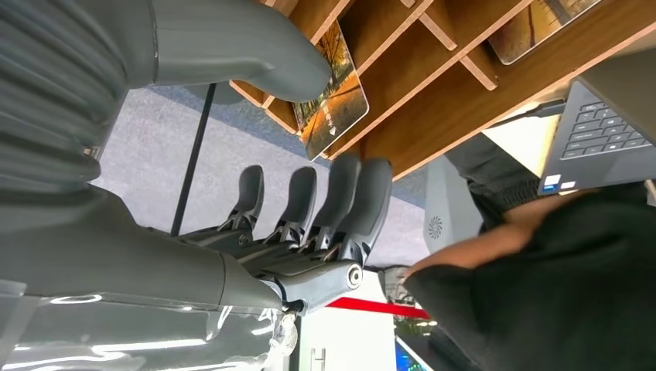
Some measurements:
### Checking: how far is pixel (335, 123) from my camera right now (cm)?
17.0 cm

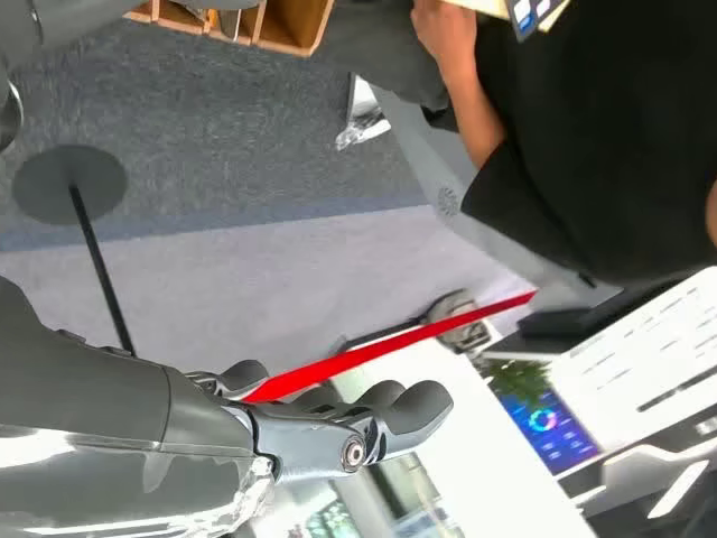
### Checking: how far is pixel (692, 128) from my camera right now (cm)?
56.3 cm

